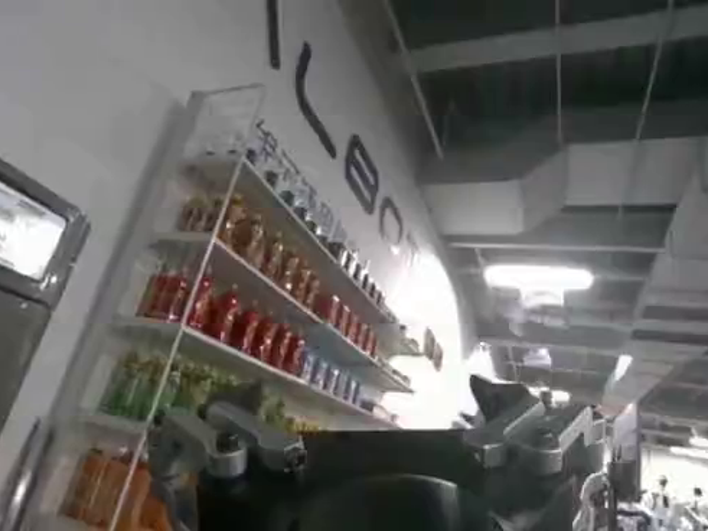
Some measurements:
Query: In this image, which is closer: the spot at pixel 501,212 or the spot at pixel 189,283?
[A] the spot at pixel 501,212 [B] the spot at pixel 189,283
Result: [B]
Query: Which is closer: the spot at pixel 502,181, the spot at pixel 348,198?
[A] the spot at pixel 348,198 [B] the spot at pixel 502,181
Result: [A]
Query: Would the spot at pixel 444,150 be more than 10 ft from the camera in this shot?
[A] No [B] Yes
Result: [B]
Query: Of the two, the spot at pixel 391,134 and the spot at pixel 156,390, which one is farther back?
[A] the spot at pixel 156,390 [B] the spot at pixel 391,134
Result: [B]
